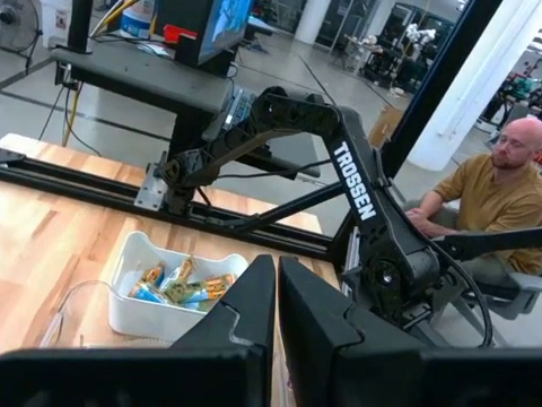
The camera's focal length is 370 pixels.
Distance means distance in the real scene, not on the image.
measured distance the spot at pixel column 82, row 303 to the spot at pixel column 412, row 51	5500 mm
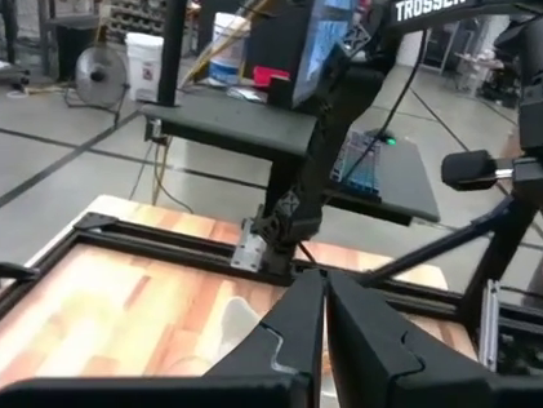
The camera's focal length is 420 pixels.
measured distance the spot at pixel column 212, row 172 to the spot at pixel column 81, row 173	876 mm
